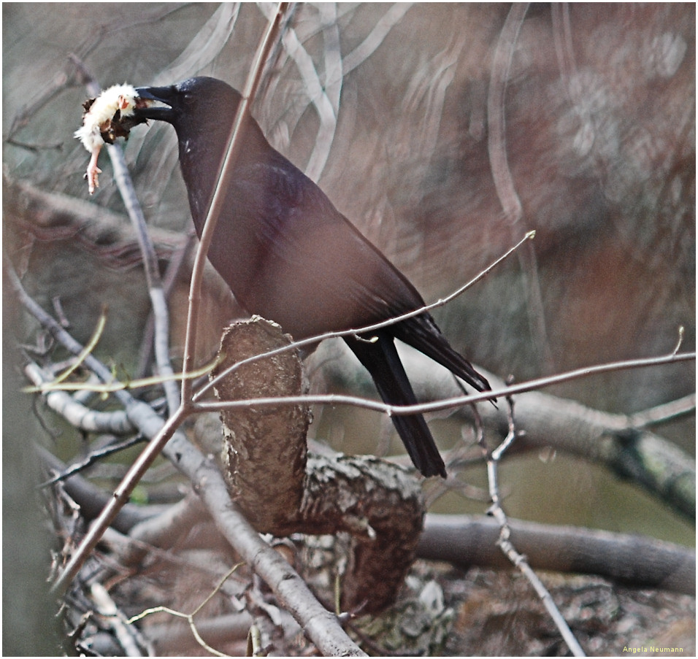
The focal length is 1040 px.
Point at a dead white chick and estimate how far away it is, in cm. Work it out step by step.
Pixel: (106, 125)
Endpoints: (90, 193), (125, 84)
Apparent size = sqrt((125 - 90)^2 + (193 - 84)^2) = 114 px
True size: about 10.6 cm
Depth = focal length * true size / apparent size = 1040 * 10.6 / 114 = 96.7 cm
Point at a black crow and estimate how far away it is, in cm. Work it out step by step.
Pixel: (301, 252)
Endpoints: (161, 89), (445, 474)
Apparent size = sqrt((445 - 161)^2 + (474 - 89)^2) = 478 px
True size: about 43.7 cm
Depth = focal length * true size / apparent size = 1040 * 43.7 / 478 = 95.1 cm
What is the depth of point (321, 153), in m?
1.02
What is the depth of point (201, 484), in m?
0.99
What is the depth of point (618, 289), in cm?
108.0
